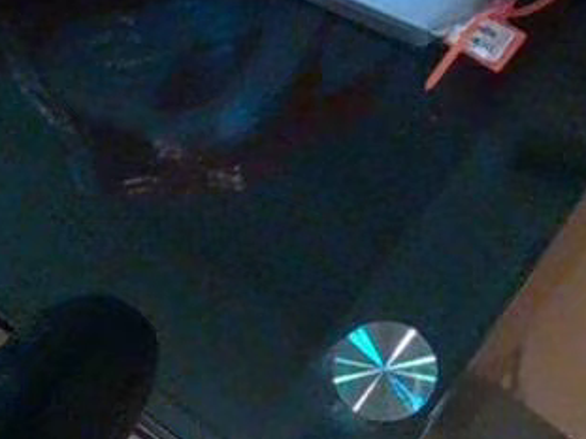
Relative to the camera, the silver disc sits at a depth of 20.8 cm.
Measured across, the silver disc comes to 2.9 cm.
